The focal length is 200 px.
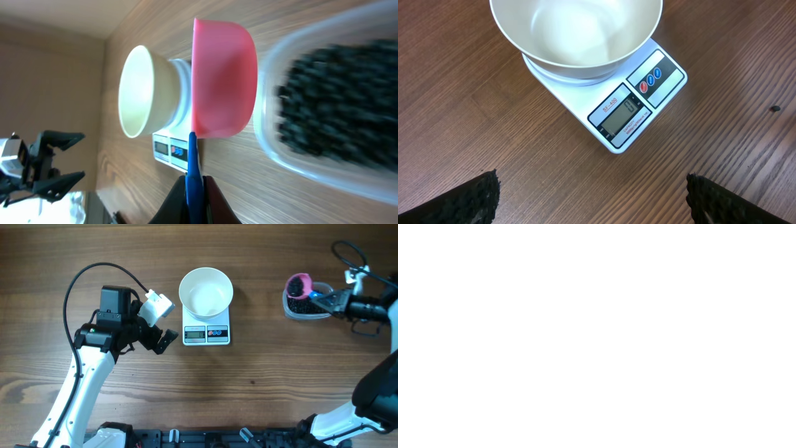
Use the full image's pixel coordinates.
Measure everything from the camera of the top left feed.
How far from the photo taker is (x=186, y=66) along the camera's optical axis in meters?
0.379

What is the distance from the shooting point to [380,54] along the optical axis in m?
0.141

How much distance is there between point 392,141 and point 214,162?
9.46 inches

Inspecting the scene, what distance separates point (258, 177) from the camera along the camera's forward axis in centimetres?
26.9

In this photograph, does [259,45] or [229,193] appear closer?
[259,45]

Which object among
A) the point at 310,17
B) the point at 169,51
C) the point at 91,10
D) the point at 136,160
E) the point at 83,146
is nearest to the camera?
the point at 310,17

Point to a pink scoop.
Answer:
(225, 78)

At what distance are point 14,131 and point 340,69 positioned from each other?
1150mm

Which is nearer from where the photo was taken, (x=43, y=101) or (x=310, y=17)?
(x=310, y=17)

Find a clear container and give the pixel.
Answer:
(273, 152)

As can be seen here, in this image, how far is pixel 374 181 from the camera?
0.133 m

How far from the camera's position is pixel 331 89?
157 millimetres

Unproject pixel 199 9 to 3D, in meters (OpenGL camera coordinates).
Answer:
(0.006, 0.202, -0.395)

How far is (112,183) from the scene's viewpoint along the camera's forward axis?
2.637 ft

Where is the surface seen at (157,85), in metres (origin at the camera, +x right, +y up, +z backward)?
(-0.060, 0.041, -0.310)

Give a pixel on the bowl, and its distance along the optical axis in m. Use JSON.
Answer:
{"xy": [140, 90], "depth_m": 0.445}

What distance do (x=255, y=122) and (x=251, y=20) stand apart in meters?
0.149

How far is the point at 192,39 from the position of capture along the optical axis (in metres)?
0.411

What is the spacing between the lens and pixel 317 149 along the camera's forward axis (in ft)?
0.545
